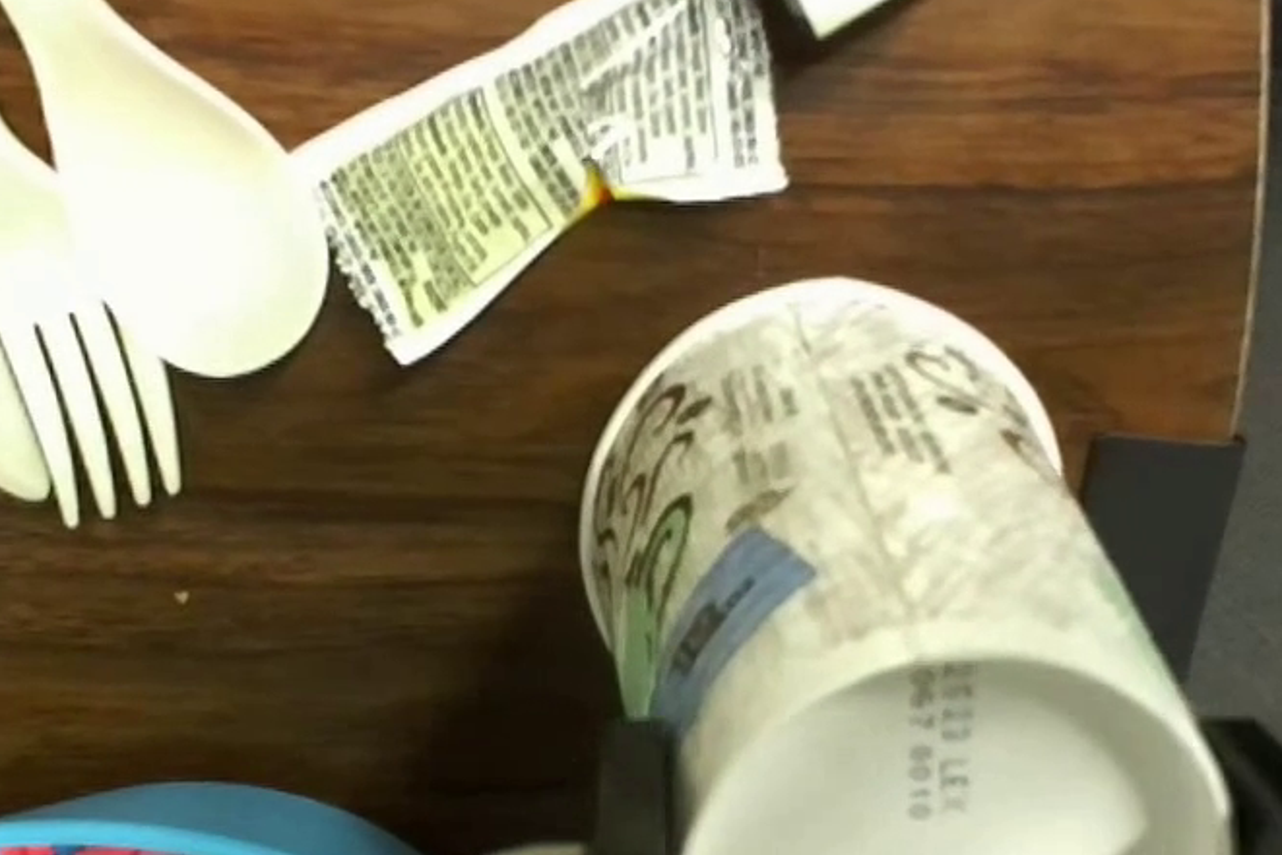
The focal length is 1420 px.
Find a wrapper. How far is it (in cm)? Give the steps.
Position in the image: (549, 142)
Edge pixels: (333, 257), (768, 52)
Size in the image = sqrt((768 - 333)^2 + (257 - 52)^2) = 481 px
Actual size: about 7.9 cm
Depth = focal length * actual size / size in the image = 1420 * 7.9 / 481 = 23.3 cm
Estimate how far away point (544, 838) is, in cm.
28.7
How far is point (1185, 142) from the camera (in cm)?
23.9
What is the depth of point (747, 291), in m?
0.246
